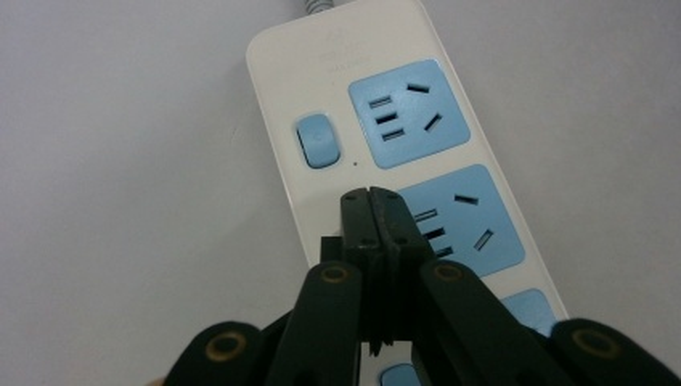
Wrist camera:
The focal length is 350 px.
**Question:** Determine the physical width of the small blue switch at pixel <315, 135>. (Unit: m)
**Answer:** 0.012

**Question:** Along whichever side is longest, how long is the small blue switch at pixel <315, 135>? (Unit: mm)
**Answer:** 18

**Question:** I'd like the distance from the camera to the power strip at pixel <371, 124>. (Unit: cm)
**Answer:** 12.2

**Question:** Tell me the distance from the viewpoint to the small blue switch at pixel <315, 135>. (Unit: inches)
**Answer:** 4.7

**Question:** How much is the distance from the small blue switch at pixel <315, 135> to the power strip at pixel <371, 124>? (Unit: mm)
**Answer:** 20

